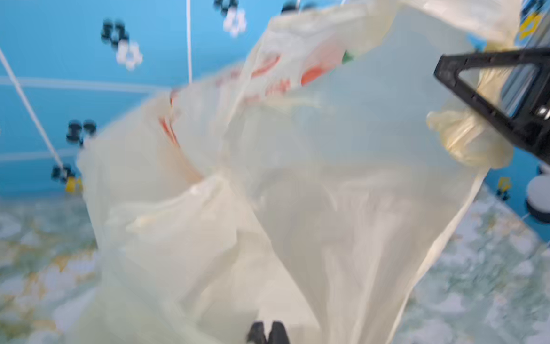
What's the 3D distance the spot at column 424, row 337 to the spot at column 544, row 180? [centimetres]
51.0 cm
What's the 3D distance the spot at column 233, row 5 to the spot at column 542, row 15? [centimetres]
66.8 cm
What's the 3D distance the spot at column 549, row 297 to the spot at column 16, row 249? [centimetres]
90.3 cm
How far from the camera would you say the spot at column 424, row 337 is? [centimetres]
49.9 cm
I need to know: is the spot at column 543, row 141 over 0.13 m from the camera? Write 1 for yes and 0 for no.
1
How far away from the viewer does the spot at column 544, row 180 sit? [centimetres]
74.6 cm
